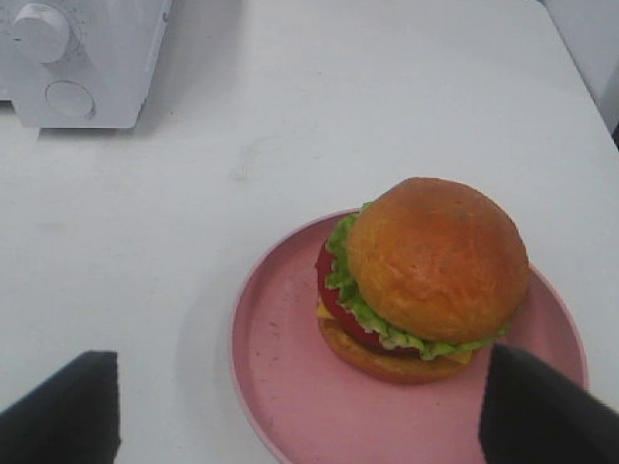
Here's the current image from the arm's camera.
Estimate how far from the lens the spot at pixel (266, 236) is. Answer: 46.2 centimeters
How far away from the viewer does the round pink plate @ (402, 437) sit? Answer: 36.0 centimeters
From where the camera stands, is the spot at pixel (82, 399) or the tall burger @ (427, 279) closer? Answer: The spot at pixel (82, 399)
depth check: the spot at pixel (249, 62) beyond the spot at pixel (116, 462)? (Y/N) Answer: Y
Now determine: the spot at pixel (382, 394) or the spot at pixel (112, 415), which is farther from the camera? Answer: The spot at pixel (382, 394)
Depth of the spot at pixel (283, 282) from the viewer? Answer: 42.2 centimeters
